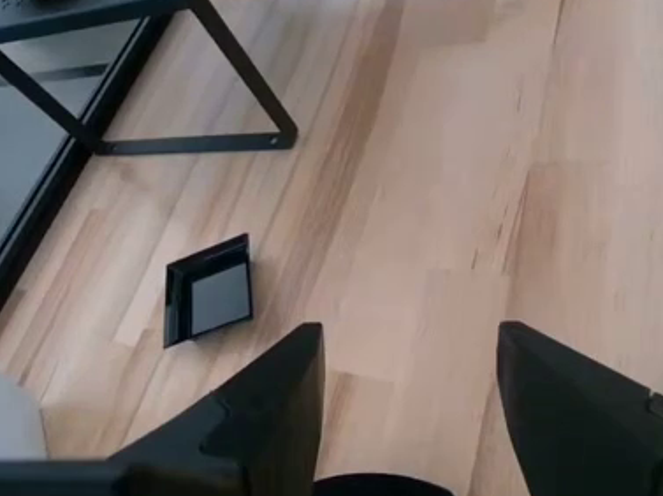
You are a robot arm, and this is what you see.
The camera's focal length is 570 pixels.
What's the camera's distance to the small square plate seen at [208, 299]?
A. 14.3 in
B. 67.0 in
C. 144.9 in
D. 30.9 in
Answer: A
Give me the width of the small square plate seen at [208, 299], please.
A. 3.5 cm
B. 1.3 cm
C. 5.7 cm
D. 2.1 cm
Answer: C
